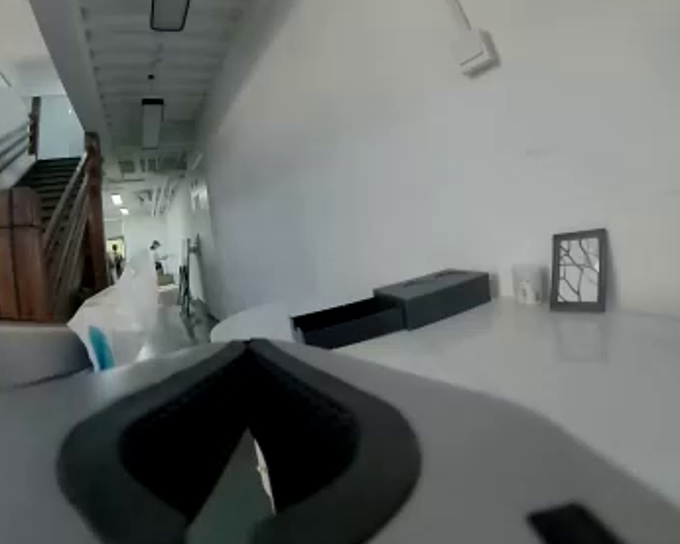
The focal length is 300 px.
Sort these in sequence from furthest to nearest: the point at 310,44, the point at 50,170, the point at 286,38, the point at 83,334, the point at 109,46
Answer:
the point at 50,170 → the point at 109,46 → the point at 286,38 → the point at 310,44 → the point at 83,334

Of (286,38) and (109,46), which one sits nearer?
(286,38)

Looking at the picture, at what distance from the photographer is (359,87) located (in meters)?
0.94

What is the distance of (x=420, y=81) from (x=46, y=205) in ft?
13.65

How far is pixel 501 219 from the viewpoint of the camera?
720 millimetres

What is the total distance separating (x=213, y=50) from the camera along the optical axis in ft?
5.96

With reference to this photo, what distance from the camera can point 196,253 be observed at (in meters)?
3.81

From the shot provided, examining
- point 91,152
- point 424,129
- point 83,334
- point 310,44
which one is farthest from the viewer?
point 91,152

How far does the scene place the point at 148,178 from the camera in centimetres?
330.7

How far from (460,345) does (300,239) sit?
1077mm

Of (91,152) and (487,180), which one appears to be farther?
(91,152)

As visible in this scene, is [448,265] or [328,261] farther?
[328,261]

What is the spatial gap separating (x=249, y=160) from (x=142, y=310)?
194.6 cm

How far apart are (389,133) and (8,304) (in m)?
1.52

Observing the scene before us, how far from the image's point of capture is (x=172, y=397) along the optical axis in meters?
0.07

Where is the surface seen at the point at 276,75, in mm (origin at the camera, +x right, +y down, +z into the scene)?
(-291, -1039, 1344)

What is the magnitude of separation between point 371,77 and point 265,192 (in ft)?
3.44

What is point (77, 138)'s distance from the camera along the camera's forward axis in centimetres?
310.3

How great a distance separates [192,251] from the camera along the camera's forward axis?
12.454 ft

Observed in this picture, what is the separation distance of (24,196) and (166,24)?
117.5cm

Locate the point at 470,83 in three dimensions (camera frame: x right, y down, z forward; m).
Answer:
(0.355, -0.441, 0.662)

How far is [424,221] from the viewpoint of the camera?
90.4cm

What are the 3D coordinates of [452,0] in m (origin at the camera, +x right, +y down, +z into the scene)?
(0.350, -0.663, 0.592)
